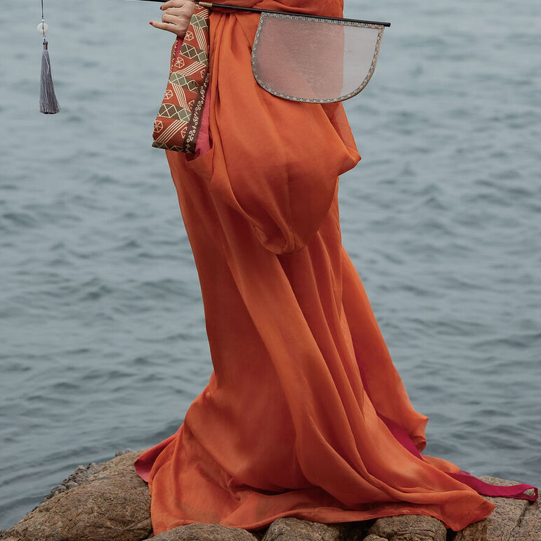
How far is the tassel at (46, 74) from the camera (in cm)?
420.0
